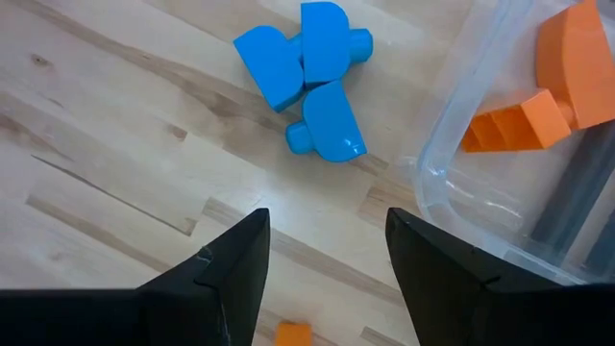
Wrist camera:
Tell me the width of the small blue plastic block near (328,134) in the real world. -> 5.6 cm
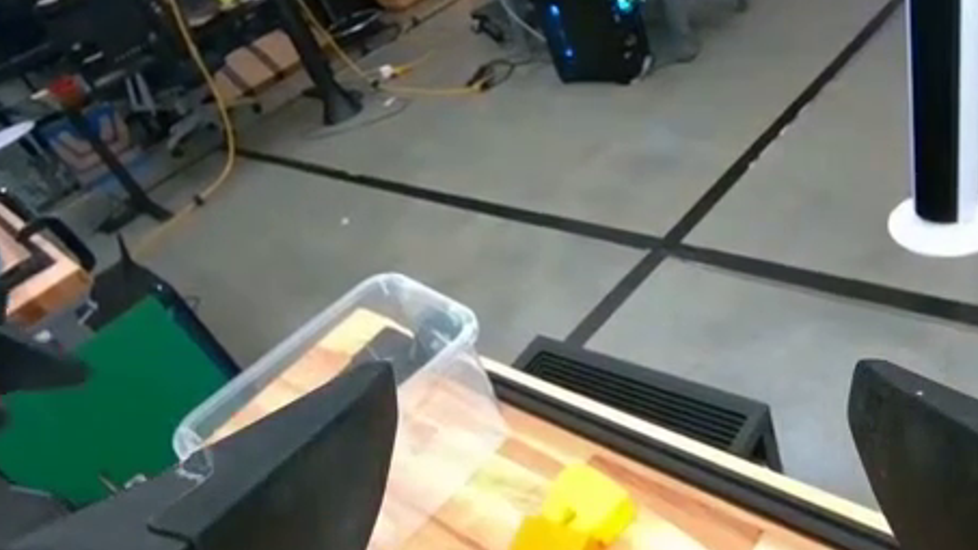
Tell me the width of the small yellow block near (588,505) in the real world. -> 7.2 cm
